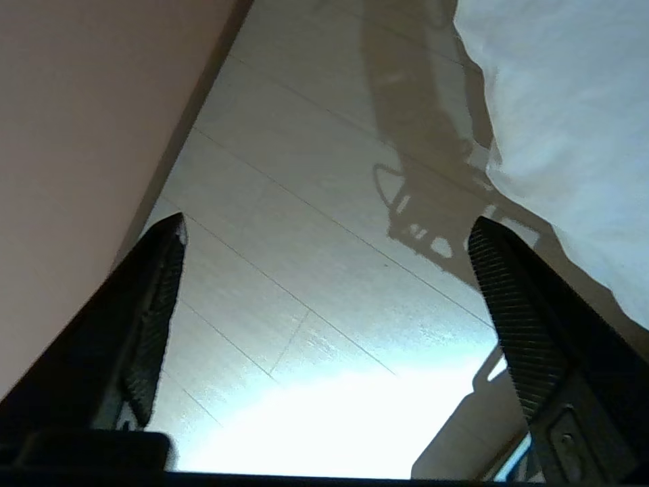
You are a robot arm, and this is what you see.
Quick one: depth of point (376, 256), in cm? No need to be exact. 96
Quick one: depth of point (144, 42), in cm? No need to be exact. 91
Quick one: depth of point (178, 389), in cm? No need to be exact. 123
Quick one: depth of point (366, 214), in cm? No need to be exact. 96
